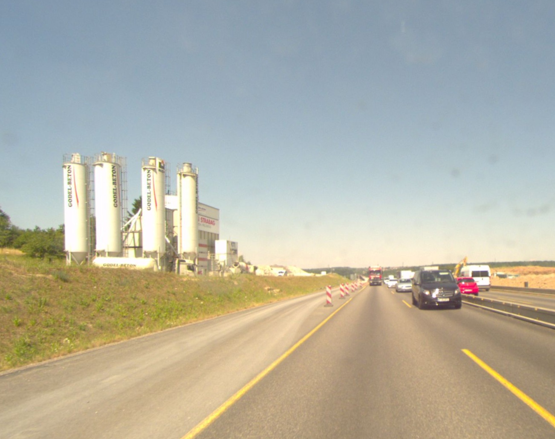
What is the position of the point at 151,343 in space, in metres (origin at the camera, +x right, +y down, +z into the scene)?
(-3.51, 3.65, 12.11)

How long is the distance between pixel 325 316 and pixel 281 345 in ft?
23.2

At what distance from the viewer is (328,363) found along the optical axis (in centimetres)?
738

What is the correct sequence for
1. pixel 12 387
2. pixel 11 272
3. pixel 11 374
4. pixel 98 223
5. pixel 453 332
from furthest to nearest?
1. pixel 98 223
2. pixel 11 272
3. pixel 453 332
4. pixel 11 374
5. pixel 12 387

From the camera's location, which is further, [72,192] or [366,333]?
[72,192]

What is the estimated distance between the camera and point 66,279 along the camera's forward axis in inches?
735

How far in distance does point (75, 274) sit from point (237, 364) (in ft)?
48.4

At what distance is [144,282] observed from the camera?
23737mm

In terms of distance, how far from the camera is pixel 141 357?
979 centimetres

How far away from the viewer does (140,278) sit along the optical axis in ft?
78.6

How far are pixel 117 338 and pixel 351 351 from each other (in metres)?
8.32

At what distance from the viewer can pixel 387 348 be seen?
27.4 ft

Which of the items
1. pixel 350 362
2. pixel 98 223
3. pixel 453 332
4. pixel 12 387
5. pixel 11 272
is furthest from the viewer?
pixel 98 223

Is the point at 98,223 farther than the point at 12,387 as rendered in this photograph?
Yes

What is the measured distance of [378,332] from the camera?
35.9 feet

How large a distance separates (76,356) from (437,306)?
15.2 m

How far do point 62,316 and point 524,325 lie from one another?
1567 cm

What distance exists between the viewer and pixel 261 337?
11.6m

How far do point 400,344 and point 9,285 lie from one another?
14.2 metres

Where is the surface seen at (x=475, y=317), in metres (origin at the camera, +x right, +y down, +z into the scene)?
(7.45, 3.60, 13.06)

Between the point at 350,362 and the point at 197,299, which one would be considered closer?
the point at 350,362

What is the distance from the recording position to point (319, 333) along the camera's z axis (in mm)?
11491

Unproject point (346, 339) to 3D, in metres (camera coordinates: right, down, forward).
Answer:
(1.90, 3.21, 10.05)
